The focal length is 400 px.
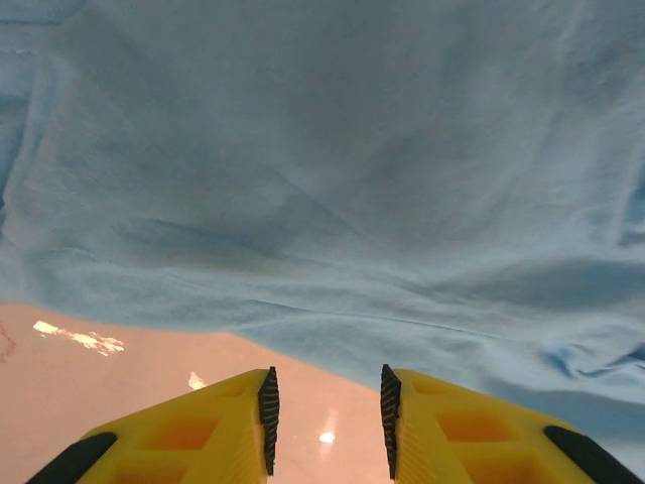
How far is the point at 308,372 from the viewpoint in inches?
5.81

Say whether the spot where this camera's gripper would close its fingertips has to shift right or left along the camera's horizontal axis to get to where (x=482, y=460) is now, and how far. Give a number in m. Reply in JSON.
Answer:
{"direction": "right", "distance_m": 0.022}

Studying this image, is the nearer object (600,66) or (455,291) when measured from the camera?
(600,66)

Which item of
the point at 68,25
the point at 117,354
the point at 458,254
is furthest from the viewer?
the point at 117,354

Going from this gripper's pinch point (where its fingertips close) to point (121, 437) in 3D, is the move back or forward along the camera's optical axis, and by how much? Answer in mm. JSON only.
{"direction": "back", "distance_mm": 31}

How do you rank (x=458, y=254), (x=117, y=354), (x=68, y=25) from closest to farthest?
(x=68, y=25), (x=458, y=254), (x=117, y=354)

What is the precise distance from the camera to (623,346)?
0.139m

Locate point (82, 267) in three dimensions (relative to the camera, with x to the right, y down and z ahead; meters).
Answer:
(-0.076, 0.008, 0.124)

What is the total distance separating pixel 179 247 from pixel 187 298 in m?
0.019

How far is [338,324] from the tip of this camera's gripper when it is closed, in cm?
4.1

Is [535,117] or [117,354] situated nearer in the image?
[535,117]

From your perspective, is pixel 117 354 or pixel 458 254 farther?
pixel 117 354

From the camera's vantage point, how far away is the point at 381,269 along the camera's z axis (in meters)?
0.121

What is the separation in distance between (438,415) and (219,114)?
0.284 feet

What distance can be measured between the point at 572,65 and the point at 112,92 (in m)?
0.117

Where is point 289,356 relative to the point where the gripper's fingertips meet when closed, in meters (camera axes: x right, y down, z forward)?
(-0.013, 0.006, 0.048)

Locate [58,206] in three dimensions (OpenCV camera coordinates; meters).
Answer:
(-0.076, -0.010, 0.113)

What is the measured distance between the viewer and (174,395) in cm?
15.2

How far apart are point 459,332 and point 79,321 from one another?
5.13 inches

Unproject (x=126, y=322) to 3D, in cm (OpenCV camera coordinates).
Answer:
(-6.7, 2.7, 13.4)

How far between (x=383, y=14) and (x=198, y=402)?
0.095 metres

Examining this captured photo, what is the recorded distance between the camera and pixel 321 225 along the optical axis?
0.115 metres

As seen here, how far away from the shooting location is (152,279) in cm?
12.3

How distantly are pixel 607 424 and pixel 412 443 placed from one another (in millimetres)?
146

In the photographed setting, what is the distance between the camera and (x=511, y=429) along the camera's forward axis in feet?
0.209

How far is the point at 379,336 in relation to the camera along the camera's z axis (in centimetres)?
13.7

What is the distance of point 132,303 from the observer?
0.130m
